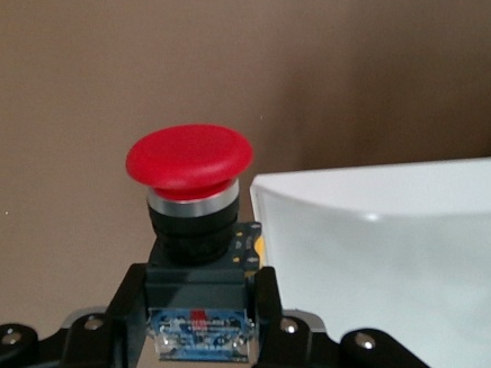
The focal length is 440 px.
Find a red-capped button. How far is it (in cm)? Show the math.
Position in the image: (189, 162)
Opposite edges: (126, 168), (251, 156)
Apparent span = √((251 - 126)² + (168 - 156)²) = 126 px
Actual span ≈ 3.7 cm
Depth = focal length · actual span / apparent span = 440 · 3.7 / 126 = 12.9 cm
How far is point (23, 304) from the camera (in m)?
0.560
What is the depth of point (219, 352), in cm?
14.8
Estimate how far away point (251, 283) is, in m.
0.140
